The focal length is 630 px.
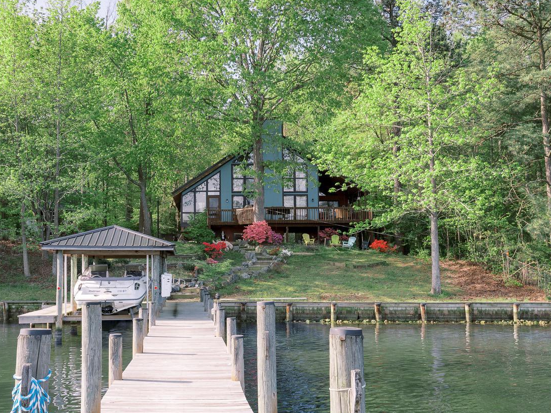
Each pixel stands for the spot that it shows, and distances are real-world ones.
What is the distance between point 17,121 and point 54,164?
3225mm

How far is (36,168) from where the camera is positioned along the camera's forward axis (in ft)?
102

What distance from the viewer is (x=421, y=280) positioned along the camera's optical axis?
3288cm

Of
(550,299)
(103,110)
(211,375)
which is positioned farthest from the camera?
(103,110)

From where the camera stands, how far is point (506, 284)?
1251 inches

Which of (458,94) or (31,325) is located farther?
(458,94)

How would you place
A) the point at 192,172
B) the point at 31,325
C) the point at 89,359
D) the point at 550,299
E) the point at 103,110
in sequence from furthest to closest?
the point at 192,172 → the point at 103,110 → the point at 550,299 → the point at 31,325 → the point at 89,359

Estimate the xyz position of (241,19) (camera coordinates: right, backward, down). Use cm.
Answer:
(-190, -3458, -1015)

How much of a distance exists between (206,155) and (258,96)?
13.0 m

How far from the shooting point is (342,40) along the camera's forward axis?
36526 millimetres

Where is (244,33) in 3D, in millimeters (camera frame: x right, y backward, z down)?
(-1816, -35566, -9673)

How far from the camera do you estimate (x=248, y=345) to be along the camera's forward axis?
20.8 meters

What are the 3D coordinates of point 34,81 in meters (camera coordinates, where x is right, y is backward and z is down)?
(-12.42, -31.40, -6.48)

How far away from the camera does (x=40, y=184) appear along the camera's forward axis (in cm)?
3135

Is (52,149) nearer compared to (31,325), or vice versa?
(31,325)

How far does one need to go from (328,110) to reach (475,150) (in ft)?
27.4

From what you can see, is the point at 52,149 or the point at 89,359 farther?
the point at 52,149

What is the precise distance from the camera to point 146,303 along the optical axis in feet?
63.8

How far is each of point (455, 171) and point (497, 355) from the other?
1290cm

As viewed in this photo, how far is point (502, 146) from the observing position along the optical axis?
113ft

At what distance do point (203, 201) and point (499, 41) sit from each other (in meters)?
21.2

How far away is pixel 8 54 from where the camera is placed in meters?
31.3

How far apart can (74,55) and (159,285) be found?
602 inches
